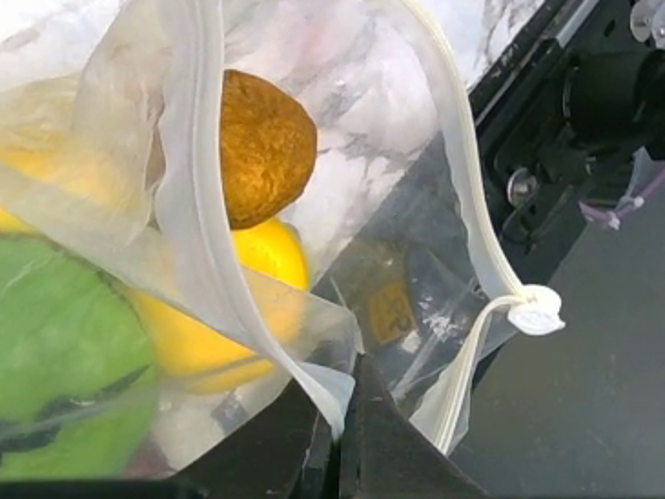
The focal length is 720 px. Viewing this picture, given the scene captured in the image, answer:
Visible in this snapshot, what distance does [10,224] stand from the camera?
0.792ft

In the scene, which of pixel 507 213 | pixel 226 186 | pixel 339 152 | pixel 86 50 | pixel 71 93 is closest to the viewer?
pixel 226 186

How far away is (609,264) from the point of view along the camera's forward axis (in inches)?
22.04

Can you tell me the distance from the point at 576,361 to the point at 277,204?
0.40 metres

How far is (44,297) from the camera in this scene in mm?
236

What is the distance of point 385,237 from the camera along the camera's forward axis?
0.42 m

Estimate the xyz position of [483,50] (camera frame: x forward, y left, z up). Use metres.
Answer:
(0.449, -0.095, 0.125)

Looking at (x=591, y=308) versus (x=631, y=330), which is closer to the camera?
(x=591, y=308)

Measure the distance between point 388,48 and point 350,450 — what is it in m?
0.34

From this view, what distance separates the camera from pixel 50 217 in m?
0.23

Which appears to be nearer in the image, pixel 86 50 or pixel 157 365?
pixel 157 365

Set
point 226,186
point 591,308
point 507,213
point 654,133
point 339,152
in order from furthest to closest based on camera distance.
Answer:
1. point 591,308
2. point 507,213
3. point 654,133
4. point 339,152
5. point 226,186

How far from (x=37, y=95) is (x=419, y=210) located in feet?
0.74

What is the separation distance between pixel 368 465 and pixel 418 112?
356mm

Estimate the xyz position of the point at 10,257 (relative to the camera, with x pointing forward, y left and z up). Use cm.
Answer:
(23.8, 10.5, -0.3)

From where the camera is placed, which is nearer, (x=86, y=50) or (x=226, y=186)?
(x=226, y=186)

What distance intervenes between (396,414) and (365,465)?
2.1 cm

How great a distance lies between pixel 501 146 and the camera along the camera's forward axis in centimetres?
45.8

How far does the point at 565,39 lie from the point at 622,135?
0.08 metres

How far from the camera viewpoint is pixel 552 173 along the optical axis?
487 mm

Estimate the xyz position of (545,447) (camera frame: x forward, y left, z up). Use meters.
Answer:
(0.540, -0.166, -0.154)

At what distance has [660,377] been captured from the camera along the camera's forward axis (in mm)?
638

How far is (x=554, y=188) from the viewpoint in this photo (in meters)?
0.49
